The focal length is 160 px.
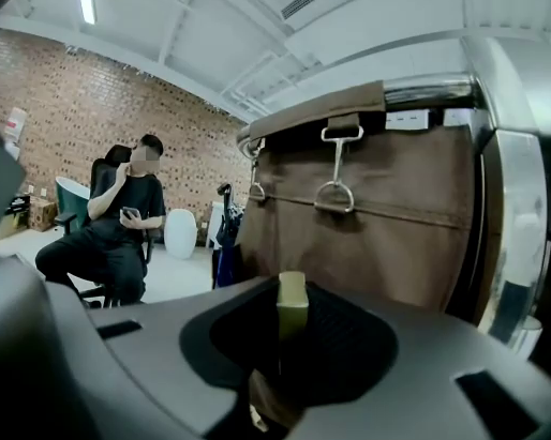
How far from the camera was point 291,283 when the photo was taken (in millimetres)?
112

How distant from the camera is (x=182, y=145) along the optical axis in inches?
87.57

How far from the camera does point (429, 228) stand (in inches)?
2.78

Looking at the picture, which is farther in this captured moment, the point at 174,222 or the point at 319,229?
the point at 174,222

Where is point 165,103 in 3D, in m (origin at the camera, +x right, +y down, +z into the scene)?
(-1.739, -1.697, 1.874)

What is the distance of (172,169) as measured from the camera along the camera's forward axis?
2.213 m

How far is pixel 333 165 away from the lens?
120 millimetres

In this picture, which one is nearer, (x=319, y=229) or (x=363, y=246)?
(x=363, y=246)

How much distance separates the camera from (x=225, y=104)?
7.849 ft

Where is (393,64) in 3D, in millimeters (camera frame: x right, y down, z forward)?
(1315, -1740, 1040)

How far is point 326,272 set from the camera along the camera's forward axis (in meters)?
0.121

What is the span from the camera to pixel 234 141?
9.004 ft

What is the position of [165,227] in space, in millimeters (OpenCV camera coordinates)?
(-1519, 135, 2075)

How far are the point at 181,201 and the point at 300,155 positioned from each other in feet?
8.951

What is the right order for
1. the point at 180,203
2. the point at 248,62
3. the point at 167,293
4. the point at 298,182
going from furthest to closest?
the point at 180,203 → the point at 248,62 → the point at 167,293 → the point at 298,182

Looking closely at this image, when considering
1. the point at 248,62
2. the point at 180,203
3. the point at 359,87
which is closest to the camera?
the point at 359,87

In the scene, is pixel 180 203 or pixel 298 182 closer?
pixel 298 182

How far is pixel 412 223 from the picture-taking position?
79 mm

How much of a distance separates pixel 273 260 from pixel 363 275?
9.6cm

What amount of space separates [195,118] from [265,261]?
115.95 inches

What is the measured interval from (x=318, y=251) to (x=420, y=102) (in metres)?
0.133

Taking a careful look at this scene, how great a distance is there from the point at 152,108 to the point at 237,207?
198.6 centimetres

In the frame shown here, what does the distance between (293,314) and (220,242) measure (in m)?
2.250
